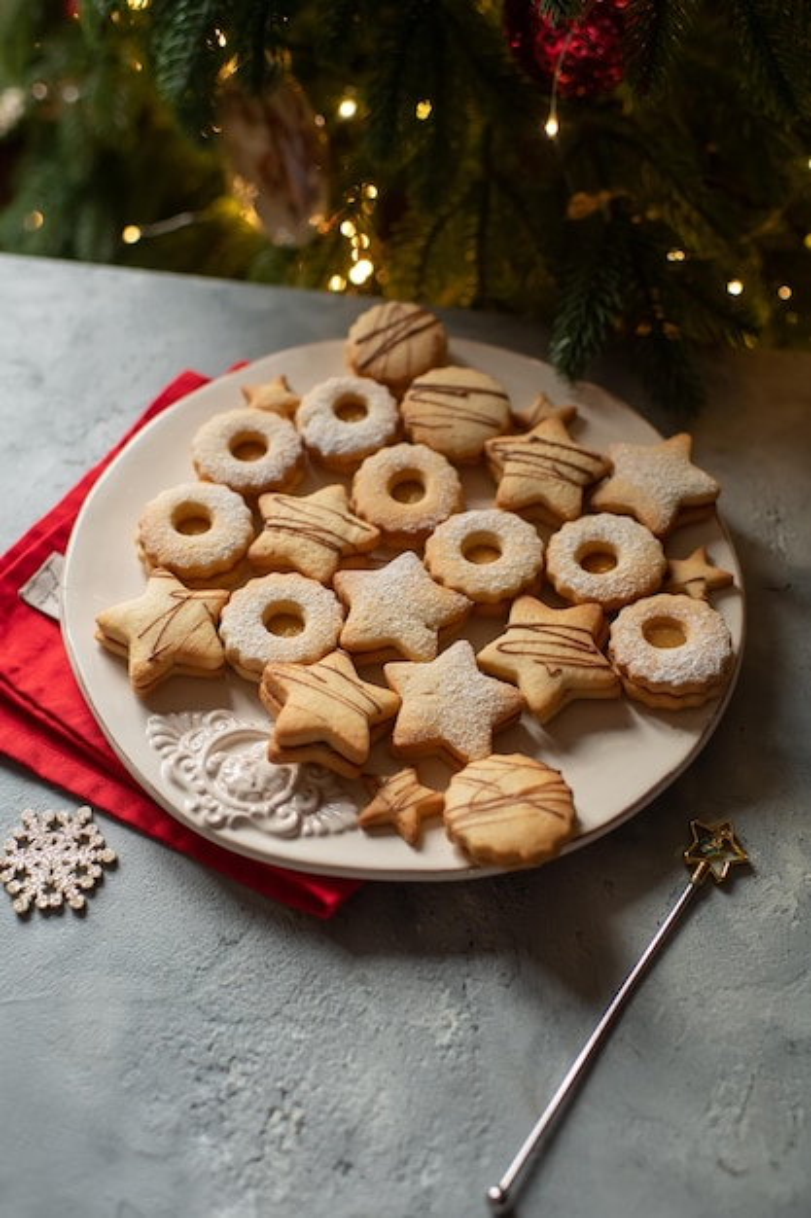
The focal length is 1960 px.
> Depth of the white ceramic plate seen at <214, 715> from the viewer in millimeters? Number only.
789
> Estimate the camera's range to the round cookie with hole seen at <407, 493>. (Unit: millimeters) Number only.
867
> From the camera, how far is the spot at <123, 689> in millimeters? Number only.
794
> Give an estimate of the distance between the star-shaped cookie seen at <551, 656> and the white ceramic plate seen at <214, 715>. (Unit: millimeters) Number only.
138
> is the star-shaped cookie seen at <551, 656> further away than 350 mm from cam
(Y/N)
Y.
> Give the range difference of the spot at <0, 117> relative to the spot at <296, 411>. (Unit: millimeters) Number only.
203
